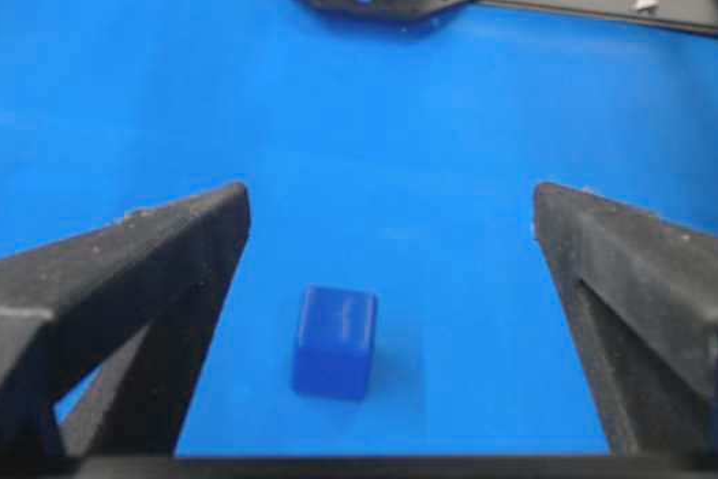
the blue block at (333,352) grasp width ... 3.6 cm
